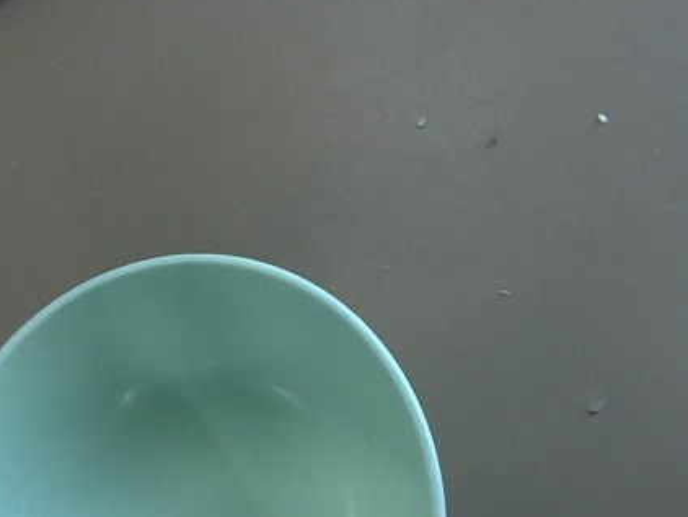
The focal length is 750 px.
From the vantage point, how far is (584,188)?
250 millimetres

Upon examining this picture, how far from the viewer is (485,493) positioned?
0.742ft

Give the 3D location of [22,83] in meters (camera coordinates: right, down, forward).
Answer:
(-0.131, -0.071, 0.306)

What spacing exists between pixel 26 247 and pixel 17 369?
8.2 centimetres

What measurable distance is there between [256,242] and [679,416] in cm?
14.6

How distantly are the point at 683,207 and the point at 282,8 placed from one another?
0.164m

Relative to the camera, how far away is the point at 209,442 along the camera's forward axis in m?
0.243

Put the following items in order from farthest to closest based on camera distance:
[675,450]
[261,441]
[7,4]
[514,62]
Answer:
[7,4] > [514,62] > [261,441] > [675,450]

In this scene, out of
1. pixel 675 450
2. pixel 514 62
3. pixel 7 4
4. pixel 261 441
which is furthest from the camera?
pixel 7 4

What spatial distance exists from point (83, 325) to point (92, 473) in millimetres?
49

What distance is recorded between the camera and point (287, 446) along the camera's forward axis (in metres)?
0.239

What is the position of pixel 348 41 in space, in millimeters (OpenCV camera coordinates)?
(2, -82, 284)

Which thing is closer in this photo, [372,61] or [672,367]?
[672,367]

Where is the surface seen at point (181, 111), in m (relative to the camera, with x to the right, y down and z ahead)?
(-0.062, -0.056, 0.288)

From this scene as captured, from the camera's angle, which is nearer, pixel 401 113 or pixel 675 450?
pixel 675 450

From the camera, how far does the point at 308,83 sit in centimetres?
28.1

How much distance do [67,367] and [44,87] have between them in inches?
5.35

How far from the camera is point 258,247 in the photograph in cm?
26.5

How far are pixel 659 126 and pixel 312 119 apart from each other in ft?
0.393

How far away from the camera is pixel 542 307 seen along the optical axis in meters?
0.240

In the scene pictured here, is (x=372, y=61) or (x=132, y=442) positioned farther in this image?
(x=372, y=61)

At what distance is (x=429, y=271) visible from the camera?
25.0 centimetres

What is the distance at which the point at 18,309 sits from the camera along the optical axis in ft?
0.898
